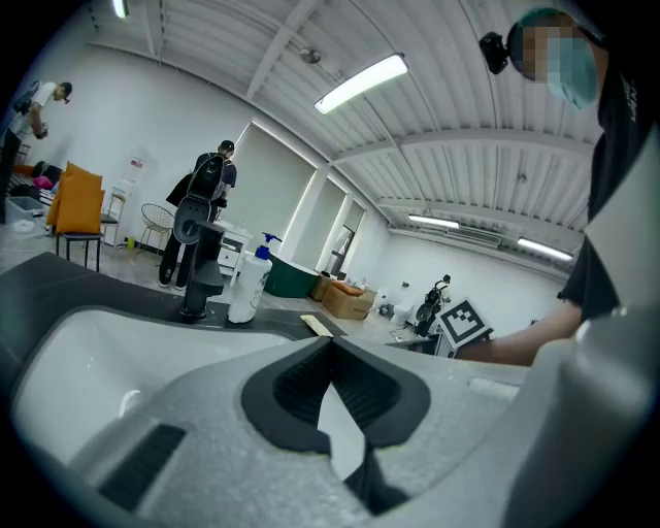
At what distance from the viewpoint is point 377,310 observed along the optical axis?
4275 millimetres

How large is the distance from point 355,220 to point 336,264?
1.396 metres

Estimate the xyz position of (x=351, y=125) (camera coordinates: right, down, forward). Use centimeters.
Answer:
(33.6, -215.6, 199.7)

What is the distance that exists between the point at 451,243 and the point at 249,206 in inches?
187.68

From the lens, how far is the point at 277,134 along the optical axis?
7.521ft

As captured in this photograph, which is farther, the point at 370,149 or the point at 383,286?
the point at 383,286

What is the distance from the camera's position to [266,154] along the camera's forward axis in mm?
2378

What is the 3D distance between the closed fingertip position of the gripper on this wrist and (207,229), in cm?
27.4

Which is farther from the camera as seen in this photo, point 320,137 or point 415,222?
point 415,222

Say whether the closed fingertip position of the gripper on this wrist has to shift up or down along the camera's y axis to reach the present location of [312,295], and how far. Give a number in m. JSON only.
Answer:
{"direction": "down", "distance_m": 0.641}

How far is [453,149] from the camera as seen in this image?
5.107 feet

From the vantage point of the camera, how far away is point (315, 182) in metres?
3.089

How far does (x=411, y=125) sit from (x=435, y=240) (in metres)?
3.217

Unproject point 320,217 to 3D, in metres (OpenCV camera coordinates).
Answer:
(-0.221, -1.003, 3.458)

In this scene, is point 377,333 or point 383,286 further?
point 383,286

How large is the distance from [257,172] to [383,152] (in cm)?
213.9

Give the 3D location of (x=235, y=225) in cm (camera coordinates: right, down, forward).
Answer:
(-156.8, -59.7, 233.3)

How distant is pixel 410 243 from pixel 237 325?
5034 mm

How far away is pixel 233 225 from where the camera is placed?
7.397 ft

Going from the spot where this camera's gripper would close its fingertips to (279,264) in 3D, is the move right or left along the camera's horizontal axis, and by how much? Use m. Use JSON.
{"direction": "left", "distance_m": 0.779}

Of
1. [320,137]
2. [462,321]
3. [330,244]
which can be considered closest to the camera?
[462,321]

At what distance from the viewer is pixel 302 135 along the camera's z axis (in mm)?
2349

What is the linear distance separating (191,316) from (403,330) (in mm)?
4024

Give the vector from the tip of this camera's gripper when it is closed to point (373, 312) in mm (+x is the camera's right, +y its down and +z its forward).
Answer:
(1164, 1336, 3855)

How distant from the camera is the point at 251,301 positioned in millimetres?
310

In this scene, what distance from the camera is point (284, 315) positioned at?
0.438 metres

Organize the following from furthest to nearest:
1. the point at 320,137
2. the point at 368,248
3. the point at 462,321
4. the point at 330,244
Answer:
1. the point at 368,248
2. the point at 330,244
3. the point at 320,137
4. the point at 462,321
